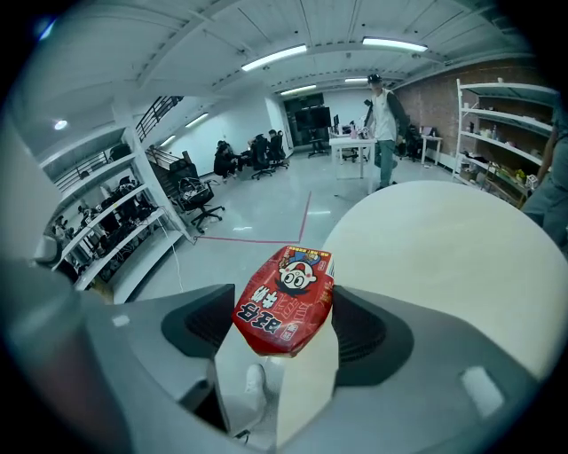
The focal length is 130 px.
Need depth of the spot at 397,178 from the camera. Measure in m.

about 2.013 m

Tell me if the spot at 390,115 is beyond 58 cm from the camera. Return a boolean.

true

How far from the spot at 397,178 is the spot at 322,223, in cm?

about 194.0 cm

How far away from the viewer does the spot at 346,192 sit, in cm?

about 193.4 cm

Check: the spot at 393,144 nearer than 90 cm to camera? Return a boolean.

false

